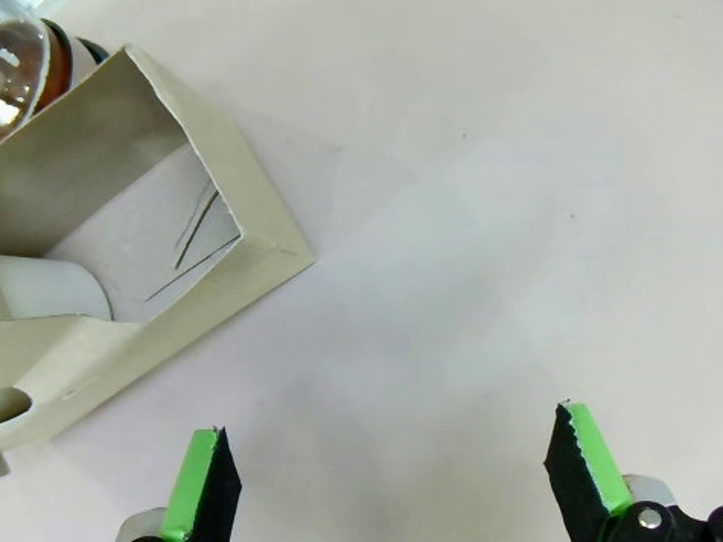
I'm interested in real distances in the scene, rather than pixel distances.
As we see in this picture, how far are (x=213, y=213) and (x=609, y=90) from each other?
0.648 ft

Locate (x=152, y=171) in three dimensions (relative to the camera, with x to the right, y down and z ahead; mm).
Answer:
(-105, -51, 263)

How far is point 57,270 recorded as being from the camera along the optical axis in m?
0.238

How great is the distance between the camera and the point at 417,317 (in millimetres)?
238

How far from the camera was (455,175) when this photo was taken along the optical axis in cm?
24.1

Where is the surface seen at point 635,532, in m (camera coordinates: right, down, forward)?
(0.047, 0.044, 0.079)

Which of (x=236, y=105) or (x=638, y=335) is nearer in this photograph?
(x=638, y=335)

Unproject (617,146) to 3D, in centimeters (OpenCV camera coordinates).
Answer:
(11.7, -5.8, 23.2)

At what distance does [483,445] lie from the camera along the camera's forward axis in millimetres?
227

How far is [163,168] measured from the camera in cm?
26.2

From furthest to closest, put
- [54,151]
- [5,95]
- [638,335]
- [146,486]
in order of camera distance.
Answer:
[146,486], [638,335], [54,151], [5,95]

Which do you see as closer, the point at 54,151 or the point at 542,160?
the point at 54,151

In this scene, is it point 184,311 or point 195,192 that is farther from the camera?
point 195,192

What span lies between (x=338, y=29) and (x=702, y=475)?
277 millimetres

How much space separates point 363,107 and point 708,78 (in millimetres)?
176

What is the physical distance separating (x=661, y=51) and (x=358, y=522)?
0.886 feet

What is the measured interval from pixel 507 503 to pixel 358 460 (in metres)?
0.069

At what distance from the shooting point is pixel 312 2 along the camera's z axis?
261mm

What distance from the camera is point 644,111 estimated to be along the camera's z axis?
231 millimetres

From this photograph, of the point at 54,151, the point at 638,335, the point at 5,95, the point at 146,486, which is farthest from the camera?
the point at 146,486

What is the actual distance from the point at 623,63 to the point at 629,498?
8.59 inches

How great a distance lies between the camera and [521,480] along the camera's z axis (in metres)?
0.223

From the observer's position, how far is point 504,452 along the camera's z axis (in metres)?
0.226
